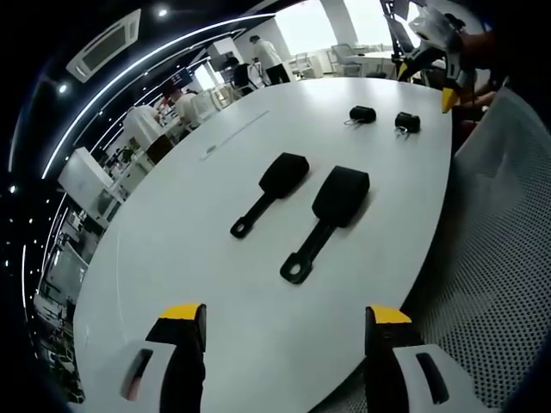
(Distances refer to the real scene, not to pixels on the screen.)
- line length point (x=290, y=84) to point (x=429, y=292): 0.970 meters.
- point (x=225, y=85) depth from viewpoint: 2.263 meters.
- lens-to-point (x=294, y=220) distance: 0.241 meters.
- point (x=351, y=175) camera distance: 0.209 meters.
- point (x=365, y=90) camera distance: 0.441 meters.
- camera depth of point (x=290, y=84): 0.737 meters.
